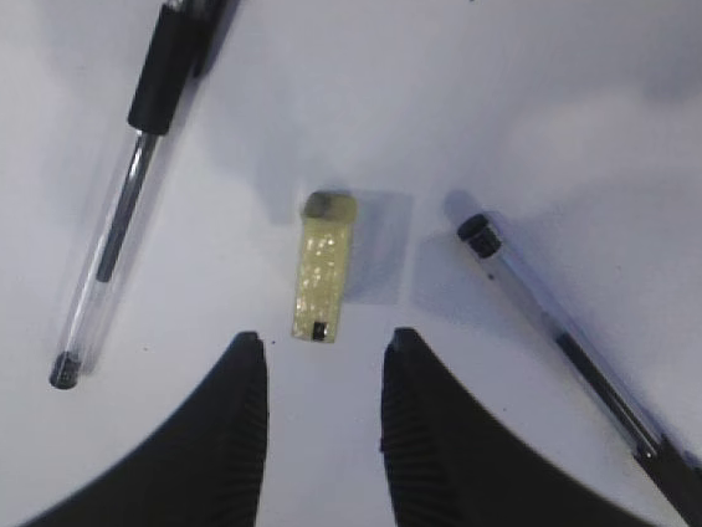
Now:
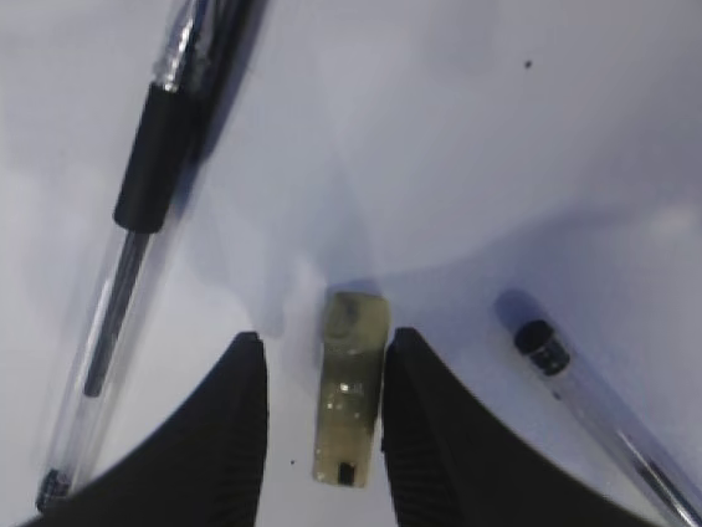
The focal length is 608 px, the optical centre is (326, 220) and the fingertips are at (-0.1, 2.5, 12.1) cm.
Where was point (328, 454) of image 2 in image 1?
[305, 314]
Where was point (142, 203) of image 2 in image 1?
[152, 109]
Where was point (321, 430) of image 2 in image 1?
[299, 294]
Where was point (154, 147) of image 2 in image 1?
[165, 58]
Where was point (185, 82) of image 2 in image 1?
[191, 5]
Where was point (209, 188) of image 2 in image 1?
[209, 98]
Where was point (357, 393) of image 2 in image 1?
[330, 263]
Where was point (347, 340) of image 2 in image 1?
[321, 219]
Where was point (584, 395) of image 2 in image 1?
[512, 276]
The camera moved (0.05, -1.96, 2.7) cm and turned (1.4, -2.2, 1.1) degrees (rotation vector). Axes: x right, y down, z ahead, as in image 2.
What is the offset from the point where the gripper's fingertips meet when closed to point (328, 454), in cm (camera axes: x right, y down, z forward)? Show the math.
Same point in image 1: (305, 314)
Lens distortion: small
With the camera's turn undone = (305, 314) rotated by (-1.4, 2.2, -1.1) degrees = (330, 329)
Disparity in y = 329 - 454 = -125 px
Pixels from centre = 329 - 220 = 109 px
Depth = (focal length * move down - pixels from centre * move ahead) / disparity = (608 * (-1.96) - 109 * 2.7) / (-125) = (-1191.68 - 294.3) / (-125) = -1485.98 / (-125) = 11.9 cm
Right of the camera = (x - centre x) * depth / focal length = (328 - 326) * 11.9 / 608 = 0.0 cm
Down from the camera = (y - centre y) * depth / focal length = (454 - 220) * 11.9 / 608 = 4.6 cm
From the fingertips = (right, down, depth) - fingertips = (0.0, 4.6, 11.9) - (-0.1, 2.5, 12.1) = (0.1, 2.1, -0.2) cm
Would closing now pinch that exact spot? maybe
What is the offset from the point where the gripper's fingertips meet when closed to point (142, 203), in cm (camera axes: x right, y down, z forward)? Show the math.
Same point in image 1: (152, 109)
Lens distortion: small
With the camera's turn undone = (152, 109) rotated by (-1.4, 2.2, -1.1) degrees = (176, 128)
Disparity in y = 128 - 203 = -75 px
Pixels from centre = 128 - 220 = -92 px
Depth = (focal length * move down - pixels from centre * move ahead) / disparity = (608 * (-1.96) - (-92) * 2.7) / (-75) = (-1191.68 - (-248.4)) / (-75) = -943.28 / (-75) = 12.6 cm
Right of the camera = (x - centre x) * depth / focal length = (142 - 326) * 12.6 / 608 = -3.8 cm
Down from the camera = (y - centre y) * depth / focal length = (203 - 220) * 12.6 / 608 = -0.4 cm
From the fingertips = (right, down, depth) - fingertips = (-3.8, -0.4, 12.6) - (-0.1, 2.5, 12.1) = (-3.7, -2.9, 0.5) cm
Would closing now pinch that exact spot? no
